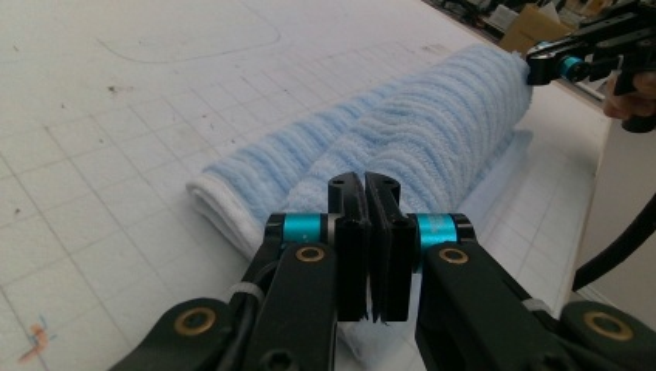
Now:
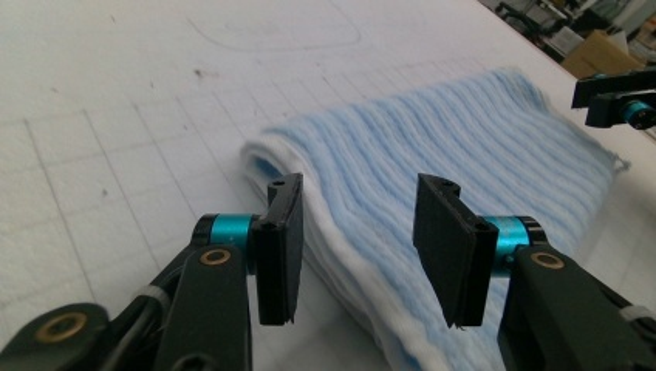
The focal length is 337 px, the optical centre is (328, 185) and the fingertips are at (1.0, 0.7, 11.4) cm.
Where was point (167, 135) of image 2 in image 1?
[82, 150]
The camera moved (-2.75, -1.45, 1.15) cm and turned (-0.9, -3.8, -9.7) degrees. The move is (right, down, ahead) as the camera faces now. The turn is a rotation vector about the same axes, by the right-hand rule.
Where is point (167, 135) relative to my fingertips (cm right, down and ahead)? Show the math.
Same point in image 1: (82, 150)
Lens distortion: small
Corrected for the turn = (82, 150) rotated by (0.9, 3.8, 9.7) degrees = (123, 109)
Disparity in x = 123 - 167 = -44 px
Pixels from centre = 123 - 328 = -205 px
Depth = (focal length * move right - pixels from centre * move ahead) / disparity = (337 * (-2.75) - (-205) * 1.15) / (-44) = (-926.75 - (-235.75)) / (-44) = -691 / (-44) = 15.7 cm
Right of the camera = (x - centre x) * depth / focal length = (167 - 328) * 15.7 / 337 = -7.5 cm
Down from the camera = (y - centre y) * depth / focal length = (135 - 185) * 15.7 / 337 = -2.3 cm
From the fingertips = (right, down, depth) - fingertips = (-7.5, -2.3, 15.7) - (1.0, 0.7, 11.4) = (-8.5, -3.0, 4.3) cm
Would the fingertips close on that exact spot? no
